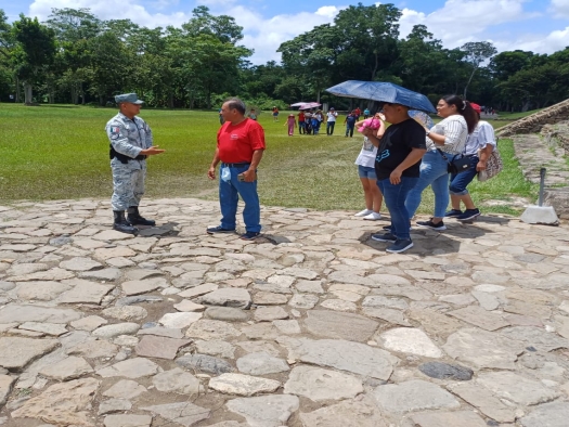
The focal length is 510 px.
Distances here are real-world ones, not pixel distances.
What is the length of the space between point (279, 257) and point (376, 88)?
186 centimetres

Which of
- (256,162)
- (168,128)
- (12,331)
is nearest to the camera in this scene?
(12,331)

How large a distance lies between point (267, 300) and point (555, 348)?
190cm

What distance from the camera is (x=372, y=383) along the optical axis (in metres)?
2.77

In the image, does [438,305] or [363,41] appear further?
[363,41]

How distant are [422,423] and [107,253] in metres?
3.47

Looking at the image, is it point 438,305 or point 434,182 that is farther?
point 434,182

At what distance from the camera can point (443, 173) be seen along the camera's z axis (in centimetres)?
583

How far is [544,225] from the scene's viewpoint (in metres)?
6.49

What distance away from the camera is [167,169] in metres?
11.2

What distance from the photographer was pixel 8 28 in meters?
52.9

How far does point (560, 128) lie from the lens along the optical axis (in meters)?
19.2

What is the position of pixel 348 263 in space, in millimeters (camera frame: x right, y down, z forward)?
(596, 473, 4846)

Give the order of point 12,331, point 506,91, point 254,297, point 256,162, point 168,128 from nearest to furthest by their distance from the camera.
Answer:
1. point 12,331
2. point 254,297
3. point 256,162
4. point 168,128
5. point 506,91

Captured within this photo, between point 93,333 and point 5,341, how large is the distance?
0.51 m

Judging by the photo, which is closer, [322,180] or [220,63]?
[322,180]

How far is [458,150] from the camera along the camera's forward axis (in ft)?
18.1

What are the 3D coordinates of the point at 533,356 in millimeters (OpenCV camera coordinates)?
(1483, 851, 3154)

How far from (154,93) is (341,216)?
156 ft

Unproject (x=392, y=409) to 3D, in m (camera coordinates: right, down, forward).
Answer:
(0.53, 0.95, 2.53)

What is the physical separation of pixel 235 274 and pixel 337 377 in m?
1.80

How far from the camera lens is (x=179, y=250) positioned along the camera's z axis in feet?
16.6

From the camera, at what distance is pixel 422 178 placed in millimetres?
5708
